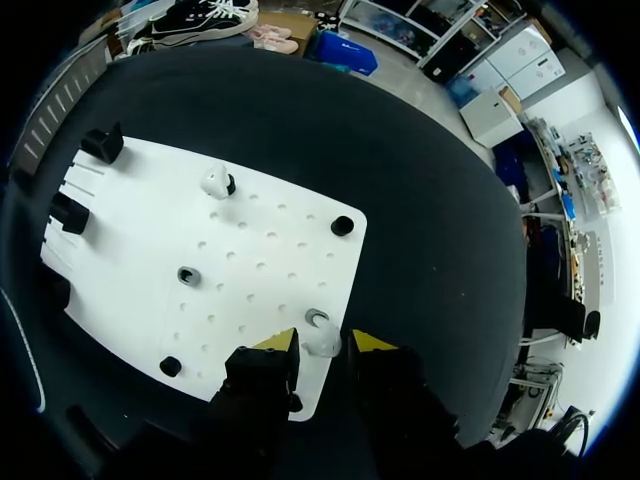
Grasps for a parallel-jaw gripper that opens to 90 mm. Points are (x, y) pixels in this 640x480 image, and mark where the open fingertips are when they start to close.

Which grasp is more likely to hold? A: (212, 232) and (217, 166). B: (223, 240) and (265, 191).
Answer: A

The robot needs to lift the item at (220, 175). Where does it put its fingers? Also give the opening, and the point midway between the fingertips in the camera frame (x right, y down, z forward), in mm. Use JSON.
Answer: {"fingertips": [[193, 210], [249, 185]], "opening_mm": 38, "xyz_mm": [-62, -32, 113]}

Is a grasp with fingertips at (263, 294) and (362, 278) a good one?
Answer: No

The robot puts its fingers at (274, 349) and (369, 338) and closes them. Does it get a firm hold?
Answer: Yes

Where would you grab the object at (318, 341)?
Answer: [[274, 342], [369, 336]]

